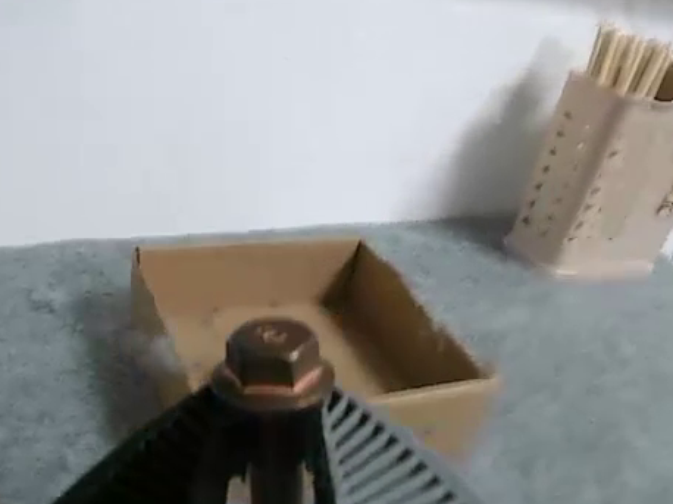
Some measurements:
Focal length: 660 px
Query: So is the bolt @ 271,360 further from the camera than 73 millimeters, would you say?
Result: Yes.
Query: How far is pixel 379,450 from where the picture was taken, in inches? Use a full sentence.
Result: The estimated depth of pixel 379,450 from the camera is 4 inches.
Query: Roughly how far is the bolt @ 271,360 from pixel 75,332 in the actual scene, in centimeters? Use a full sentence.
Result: Pixel 75,332 lies at a distance from the bolt @ 271,360 of about 29 centimeters.
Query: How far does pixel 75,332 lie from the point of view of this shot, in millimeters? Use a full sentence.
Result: The depth of pixel 75,332 is 370 millimeters.
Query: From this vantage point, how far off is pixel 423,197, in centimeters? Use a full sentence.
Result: The range from the camera to pixel 423,197 is 66 centimeters.
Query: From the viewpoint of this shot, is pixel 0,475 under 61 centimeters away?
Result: Yes.
